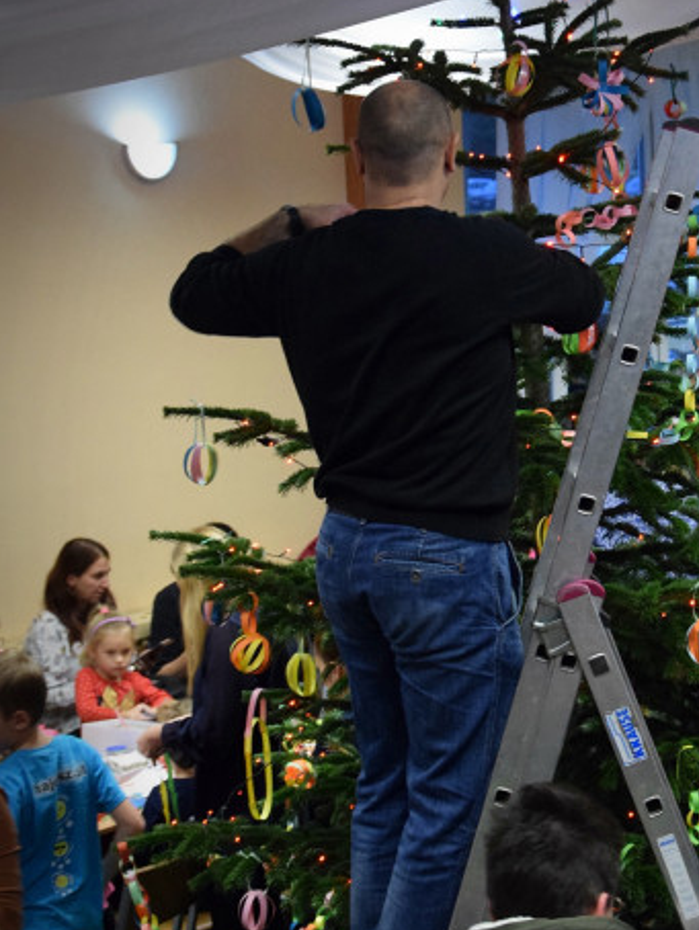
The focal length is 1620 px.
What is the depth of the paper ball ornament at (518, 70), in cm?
317.6
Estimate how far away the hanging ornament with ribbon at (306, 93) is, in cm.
322.1
